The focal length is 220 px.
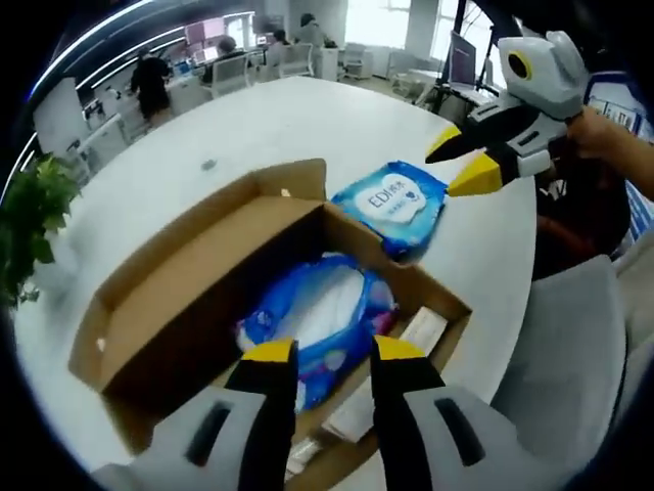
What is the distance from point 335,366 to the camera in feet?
0.481

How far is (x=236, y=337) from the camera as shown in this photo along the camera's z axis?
15.8 centimetres

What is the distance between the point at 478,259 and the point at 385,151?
274 millimetres

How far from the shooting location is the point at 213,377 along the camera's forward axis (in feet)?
0.526

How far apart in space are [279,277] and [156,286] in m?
0.144

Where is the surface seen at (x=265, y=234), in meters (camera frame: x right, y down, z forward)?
(-0.057, -0.007, 0.169)

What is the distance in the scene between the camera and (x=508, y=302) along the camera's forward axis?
222 mm

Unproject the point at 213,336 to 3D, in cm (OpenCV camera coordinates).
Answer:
(-10.6, 8.0, 15.4)

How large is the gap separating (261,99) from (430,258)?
2.462ft

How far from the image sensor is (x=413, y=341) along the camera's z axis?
141 millimetres

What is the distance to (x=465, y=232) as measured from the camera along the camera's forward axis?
28.9cm

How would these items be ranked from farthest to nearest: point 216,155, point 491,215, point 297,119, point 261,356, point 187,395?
point 297,119
point 216,155
point 491,215
point 187,395
point 261,356

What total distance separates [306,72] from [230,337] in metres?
3.402

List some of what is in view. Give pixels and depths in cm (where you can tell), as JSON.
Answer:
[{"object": "blue soft wipes pack", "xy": [316, 318], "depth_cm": 16.7}, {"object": "brown shoe box", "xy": [154, 306]}]

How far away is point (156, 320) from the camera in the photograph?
0.119 m

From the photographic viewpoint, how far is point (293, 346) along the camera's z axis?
96 millimetres

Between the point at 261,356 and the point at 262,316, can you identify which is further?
the point at 262,316

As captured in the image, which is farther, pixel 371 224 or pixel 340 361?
pixel 371 224
